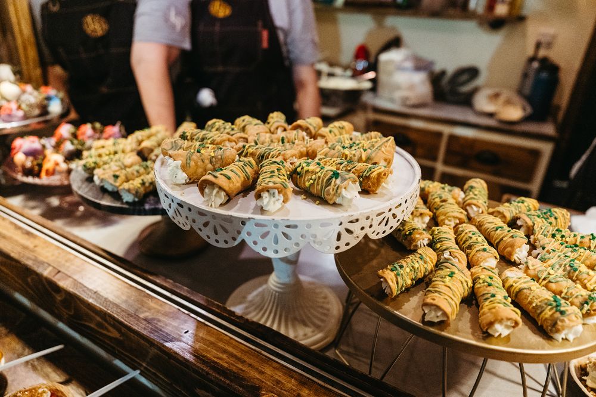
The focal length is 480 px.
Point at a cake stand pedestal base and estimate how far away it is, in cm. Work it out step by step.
Pixel: (290, 304)
Opposite edges: (242, 285), (339, 324)
Apparent size = sqrt((339 - 242)^2 + (324 - 285)^2) = 105 px
True size: about 14.9 cm
Distance from the camera = focal length * true size / apparent size = 480 * 14.9 / 105 = 68.1 cm
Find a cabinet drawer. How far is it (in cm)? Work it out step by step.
Pixel: (491, 158)
Opposite edges: (447, 149), (534, 165)
Apparent size = sqrt((534 - 447)^2 + (165 - 149)^2) = 88 px
True size: about 28.0 cm
Distance from the camera = focal length * true size / apparent size = 480 * 28.0 / 88 = 152.7 cm
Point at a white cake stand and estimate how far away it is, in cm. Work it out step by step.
Pixel: (287, 241)
Opposite edges: (180, 226), (410, 212)
Apparent size = sqrt((410 - 180)^2 + (226 - 212)^2) = 230 px
True size: about 25.7 cm
Distance from the camera = focal length * true size / apparent size = 480 * 25.7 / 230 = 53.6 cm
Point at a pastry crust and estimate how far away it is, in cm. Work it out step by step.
Pixel: (541, 303)
Opposite edges: (502, 273), (580, 326)
Apparent size = sqrt((580 - 502)^2 + (326 - 273)^2) = 94 px
True size: about 9.8 cm
Distance from the camera = focal length * true size / apparent size = 480 * 9.8 / 94 = 50.0 cm
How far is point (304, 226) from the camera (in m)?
0.50
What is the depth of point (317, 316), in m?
0.68
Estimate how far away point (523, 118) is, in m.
1.53
